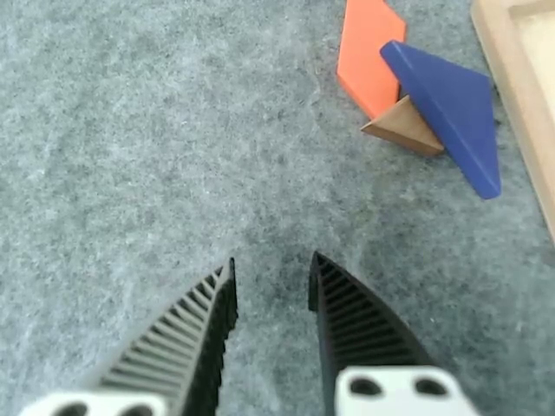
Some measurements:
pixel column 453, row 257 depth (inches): 5.6
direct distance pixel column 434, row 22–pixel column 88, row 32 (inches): 5.6
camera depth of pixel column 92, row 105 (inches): 6.4
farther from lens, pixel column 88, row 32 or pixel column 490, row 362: pixel column 88, row 32
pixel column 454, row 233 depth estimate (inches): 5.7
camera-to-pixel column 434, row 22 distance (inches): 6.1
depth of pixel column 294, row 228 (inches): 5.9
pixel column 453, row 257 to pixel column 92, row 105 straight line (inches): 6.0
